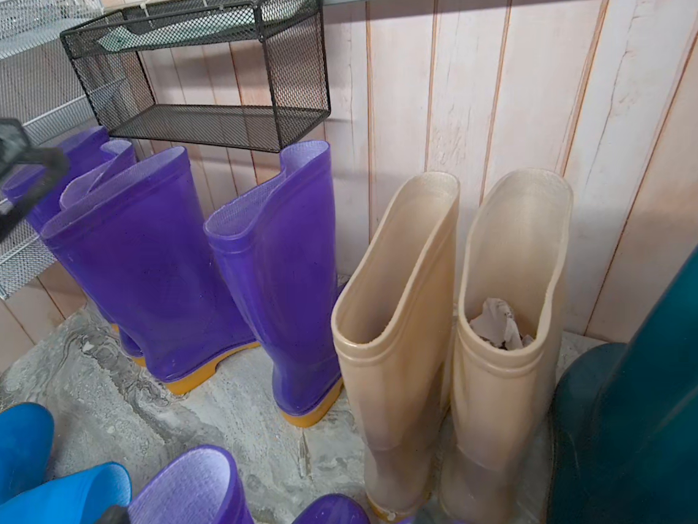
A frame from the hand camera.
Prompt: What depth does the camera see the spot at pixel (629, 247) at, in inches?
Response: 20.4 in.

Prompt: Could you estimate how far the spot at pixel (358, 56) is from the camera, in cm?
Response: 54.2 cm.

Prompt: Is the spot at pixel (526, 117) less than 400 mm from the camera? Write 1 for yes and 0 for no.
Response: 0

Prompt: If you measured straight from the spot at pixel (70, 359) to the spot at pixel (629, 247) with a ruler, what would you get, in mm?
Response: 775 mm.

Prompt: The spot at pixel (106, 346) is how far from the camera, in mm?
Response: 610 mm.

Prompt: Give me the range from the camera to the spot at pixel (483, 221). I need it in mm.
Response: 305 mm.

